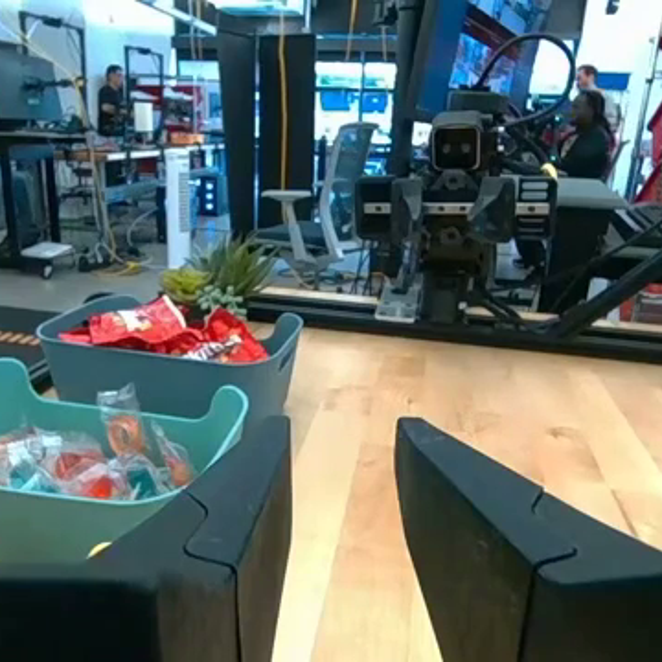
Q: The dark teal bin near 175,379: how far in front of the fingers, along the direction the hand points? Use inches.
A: 12.0in
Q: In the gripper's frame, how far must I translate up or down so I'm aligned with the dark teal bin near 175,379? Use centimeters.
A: down 12.3cm
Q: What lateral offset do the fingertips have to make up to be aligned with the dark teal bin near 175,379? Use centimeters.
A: left 10.3cm
